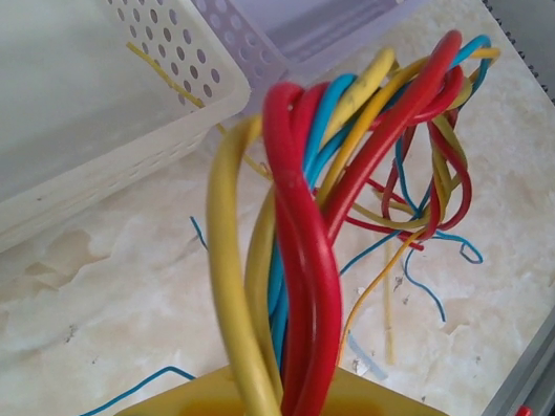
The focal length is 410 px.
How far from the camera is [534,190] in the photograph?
0.463 meters

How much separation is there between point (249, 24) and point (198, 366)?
21.4cm

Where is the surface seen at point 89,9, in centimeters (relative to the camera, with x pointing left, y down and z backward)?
(13.6, -14.4, -30.3)

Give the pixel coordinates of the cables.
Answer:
(301, 286)

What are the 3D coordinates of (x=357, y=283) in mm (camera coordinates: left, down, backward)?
(-63, 60, -323)

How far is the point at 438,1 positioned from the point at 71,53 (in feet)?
1.403

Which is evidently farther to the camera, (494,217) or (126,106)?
(494,217)

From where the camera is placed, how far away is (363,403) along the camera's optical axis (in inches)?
2.75

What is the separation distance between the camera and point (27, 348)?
0.727 ft

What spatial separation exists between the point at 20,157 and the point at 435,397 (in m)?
0.341

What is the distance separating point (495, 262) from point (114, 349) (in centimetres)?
34.7

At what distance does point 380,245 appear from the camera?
0.345 m

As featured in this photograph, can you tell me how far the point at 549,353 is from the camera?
0.387 meters

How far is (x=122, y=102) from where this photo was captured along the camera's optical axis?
0.291 metres

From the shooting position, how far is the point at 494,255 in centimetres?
40.0

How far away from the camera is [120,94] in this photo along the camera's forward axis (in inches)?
11.48

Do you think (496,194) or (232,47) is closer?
(232,47)

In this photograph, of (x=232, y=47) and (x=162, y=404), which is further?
(x=232, y=47)
